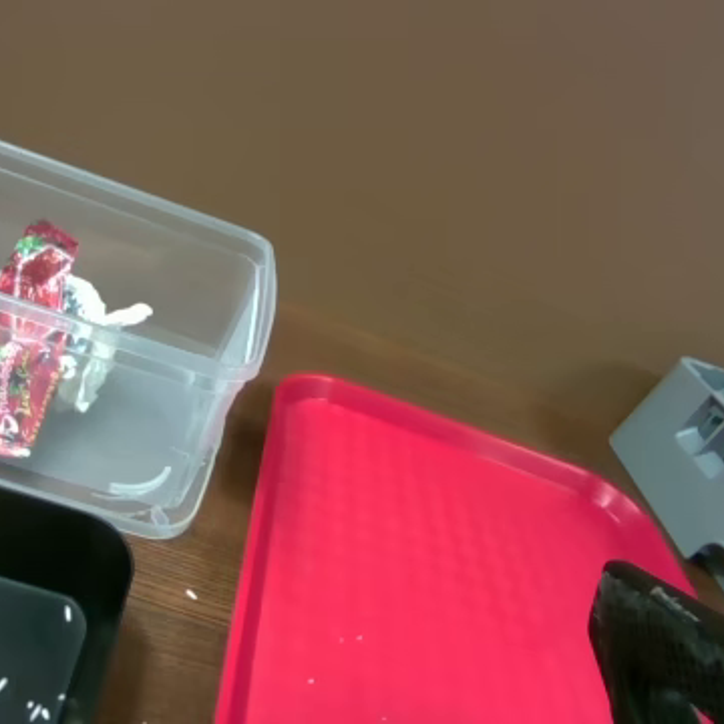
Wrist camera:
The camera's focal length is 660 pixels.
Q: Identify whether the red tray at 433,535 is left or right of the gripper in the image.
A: right
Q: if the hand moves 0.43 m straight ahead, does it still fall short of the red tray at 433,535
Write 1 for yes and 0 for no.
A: 0
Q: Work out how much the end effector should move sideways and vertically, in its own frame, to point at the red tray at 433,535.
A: right 0.095 m, down 0.201 m
